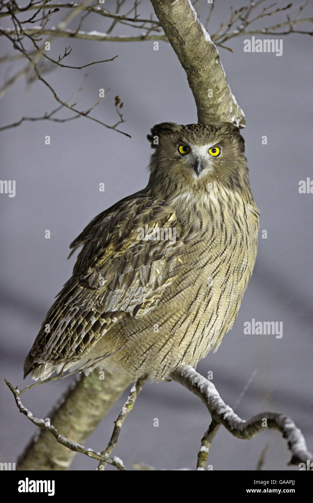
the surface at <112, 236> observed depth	4.9 ft
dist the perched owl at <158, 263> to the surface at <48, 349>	1.0 ft
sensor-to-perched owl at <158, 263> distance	4.7 ft
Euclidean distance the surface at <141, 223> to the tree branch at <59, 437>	1.6 ft
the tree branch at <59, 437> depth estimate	3.8 ft
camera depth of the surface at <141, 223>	4.8 ft
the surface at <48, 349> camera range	5.0 ft
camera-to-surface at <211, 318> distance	4.9 ft
